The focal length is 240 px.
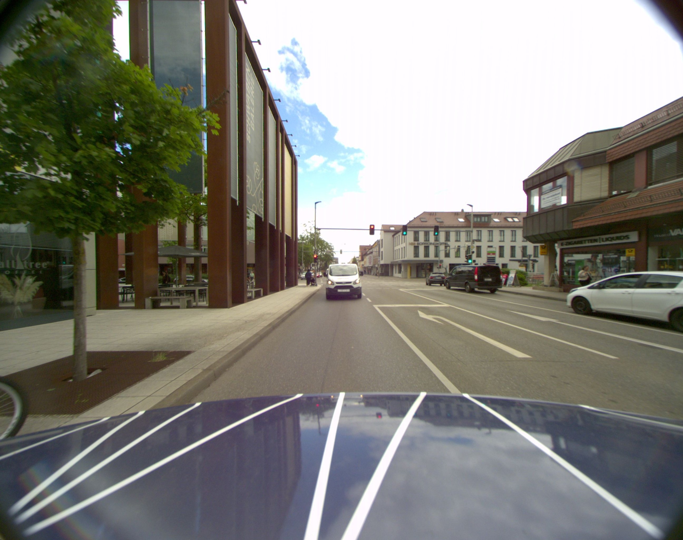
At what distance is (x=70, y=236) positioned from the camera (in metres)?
2.88

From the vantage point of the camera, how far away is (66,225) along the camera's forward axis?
2832mm

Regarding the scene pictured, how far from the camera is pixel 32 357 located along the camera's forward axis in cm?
445

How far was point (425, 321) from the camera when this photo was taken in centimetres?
786

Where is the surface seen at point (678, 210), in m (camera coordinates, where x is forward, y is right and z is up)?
(8.95, 12.51, 2.31)

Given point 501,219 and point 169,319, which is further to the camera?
point 501,219

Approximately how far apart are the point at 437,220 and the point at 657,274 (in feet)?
132

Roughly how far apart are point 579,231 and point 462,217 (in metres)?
41.8

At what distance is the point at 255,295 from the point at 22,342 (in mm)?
8856

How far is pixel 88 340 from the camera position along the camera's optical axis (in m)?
5.56

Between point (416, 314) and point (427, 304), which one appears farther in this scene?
point (427, 304)

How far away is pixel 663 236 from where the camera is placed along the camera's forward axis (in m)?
10.2

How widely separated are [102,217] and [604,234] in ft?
62.5

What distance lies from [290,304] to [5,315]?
8.29 metres

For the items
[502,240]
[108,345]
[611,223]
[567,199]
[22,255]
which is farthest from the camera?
[502,240]

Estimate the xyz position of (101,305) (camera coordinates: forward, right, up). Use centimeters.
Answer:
(914, -919, -127)

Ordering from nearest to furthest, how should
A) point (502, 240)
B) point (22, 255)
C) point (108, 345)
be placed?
point (108, 345)
point (22, 255)
point (502, 240)

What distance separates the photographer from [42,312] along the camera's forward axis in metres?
7.06

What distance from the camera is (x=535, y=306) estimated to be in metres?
11.2

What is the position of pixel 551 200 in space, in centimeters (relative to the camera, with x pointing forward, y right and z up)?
(1455, 1266, 439)

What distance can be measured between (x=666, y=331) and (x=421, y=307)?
6806 millimetres

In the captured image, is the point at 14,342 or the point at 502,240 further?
the point at 502,240

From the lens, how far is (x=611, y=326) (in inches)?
285
